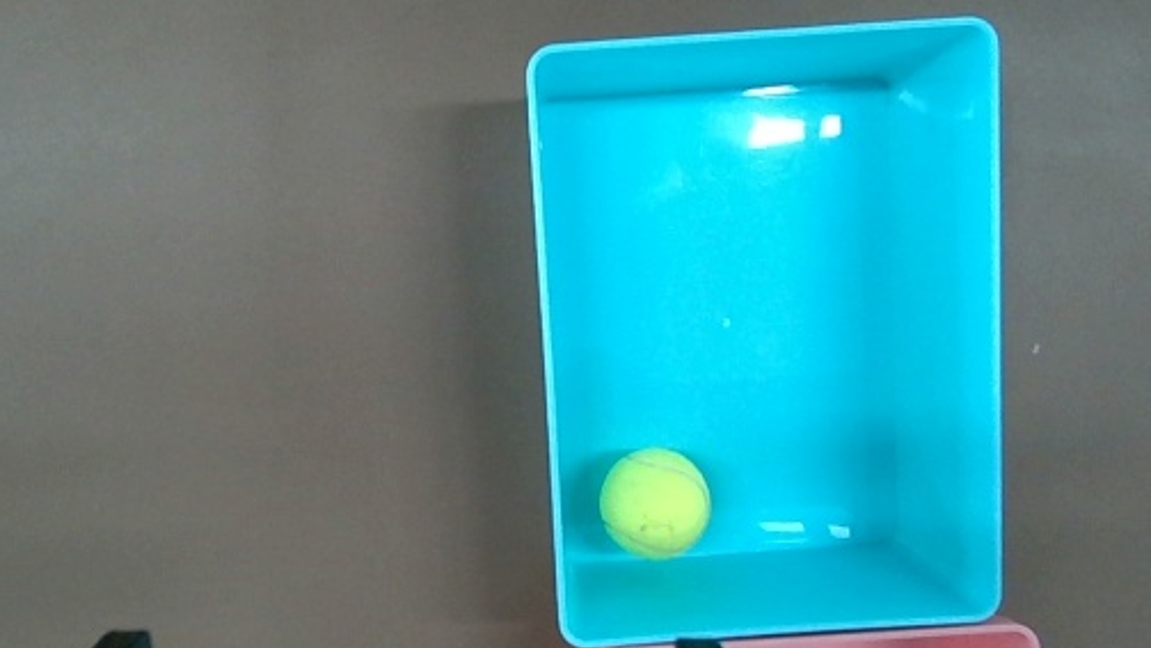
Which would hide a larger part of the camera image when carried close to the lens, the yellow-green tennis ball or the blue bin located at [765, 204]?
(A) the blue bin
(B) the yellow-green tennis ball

(A)

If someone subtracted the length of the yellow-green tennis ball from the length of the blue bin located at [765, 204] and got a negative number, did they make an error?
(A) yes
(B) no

(A)

